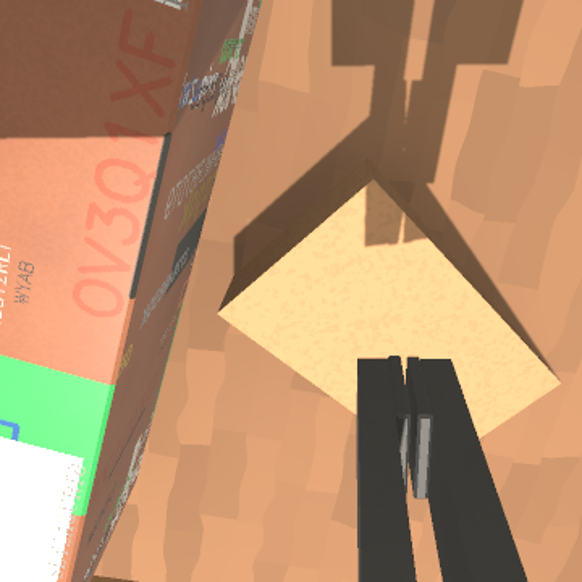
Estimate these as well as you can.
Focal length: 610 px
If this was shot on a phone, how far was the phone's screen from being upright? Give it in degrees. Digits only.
67
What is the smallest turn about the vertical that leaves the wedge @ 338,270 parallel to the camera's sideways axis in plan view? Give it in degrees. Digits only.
47
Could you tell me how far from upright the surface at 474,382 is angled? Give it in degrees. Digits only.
74
